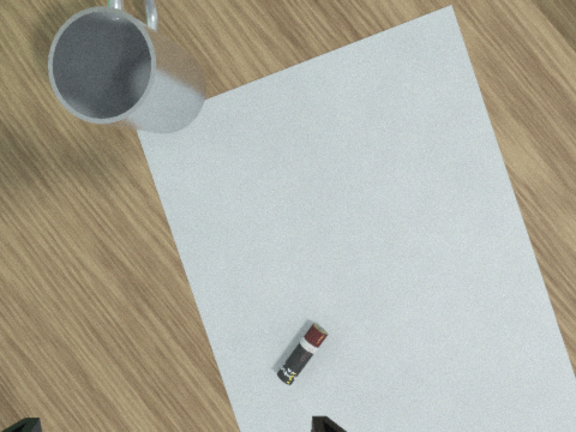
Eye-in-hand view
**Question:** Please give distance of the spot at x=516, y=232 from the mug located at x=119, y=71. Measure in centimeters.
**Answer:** 32.2 cm.

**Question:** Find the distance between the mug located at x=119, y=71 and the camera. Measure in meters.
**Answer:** 0.451 m.

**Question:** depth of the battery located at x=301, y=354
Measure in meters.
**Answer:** 0.449 m.

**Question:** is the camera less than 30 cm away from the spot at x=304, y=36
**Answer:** No.

